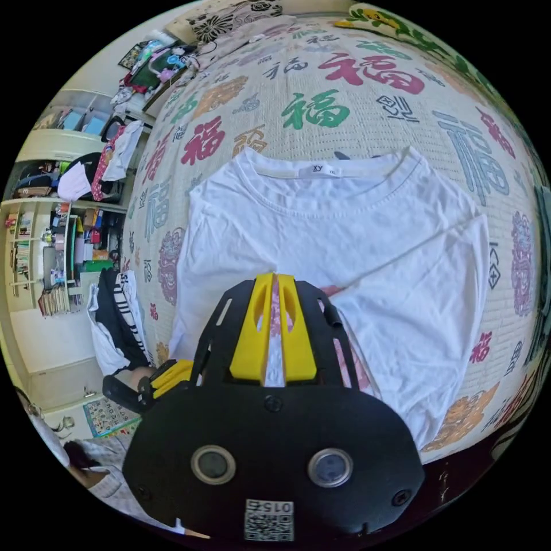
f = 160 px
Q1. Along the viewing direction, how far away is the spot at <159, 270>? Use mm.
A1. About 321 mm

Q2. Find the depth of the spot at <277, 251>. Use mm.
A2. About 195 mm

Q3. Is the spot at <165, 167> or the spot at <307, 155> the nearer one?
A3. The spot at <307, 155>

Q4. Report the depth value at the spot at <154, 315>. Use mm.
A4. About 354 mm

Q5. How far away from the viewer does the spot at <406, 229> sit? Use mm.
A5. About 132 mm

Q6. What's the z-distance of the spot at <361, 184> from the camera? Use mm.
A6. About 146 mm

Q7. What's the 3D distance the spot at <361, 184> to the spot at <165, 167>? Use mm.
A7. About 470 mm

